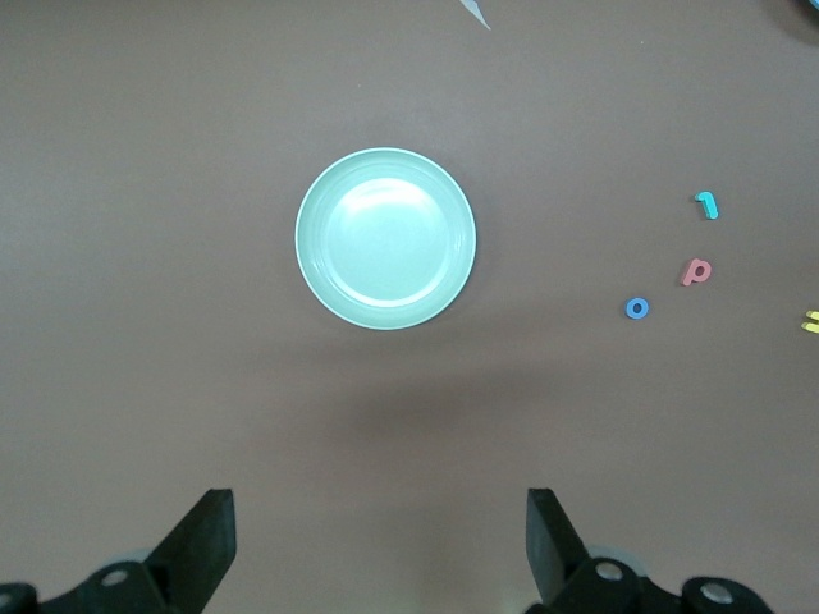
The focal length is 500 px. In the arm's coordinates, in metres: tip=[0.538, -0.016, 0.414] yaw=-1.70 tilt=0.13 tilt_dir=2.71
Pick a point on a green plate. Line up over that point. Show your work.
Green plate: at (385, 239)
Spot straight below the gripper: (418, 290)
Gap right in the image ≈ -0.036 m
Gap up in the image ≈ 0.058 m
Image right, in the arm's axes = (cos(yaw), sin(yaw)) = (cos(-1.70), sin(-1.70)) = (-0.129, -0.992)
Image up, in the arm's axes = (-sin(yaw), cos(yaw)) = (0.992, -0.129)
Move = gap right · image right + gap up · image up = -0.036 · (-0.129, -0.992) + 0.058 · (0.992, -0.129) = (0.062, 0.028) m
Target = tip + move = (0.538, -0.016) + (0.062, 0.028) = (0.600, 0.012) m
Distance to move = √(0.062² + 0.028²) = 0.068 m
Lined up already (within 0.02 m)? 0.068 ≥ 0.02, so no
